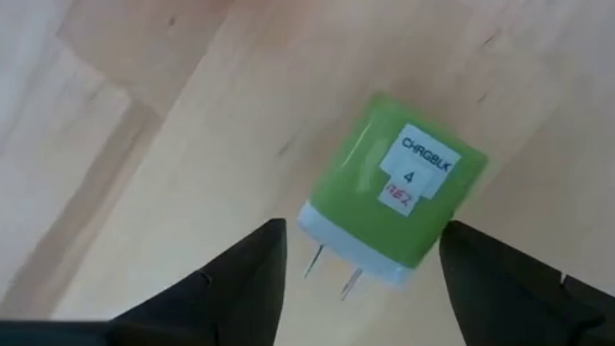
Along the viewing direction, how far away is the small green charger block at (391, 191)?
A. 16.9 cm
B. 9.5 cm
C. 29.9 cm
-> B
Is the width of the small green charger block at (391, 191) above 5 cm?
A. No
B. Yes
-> A
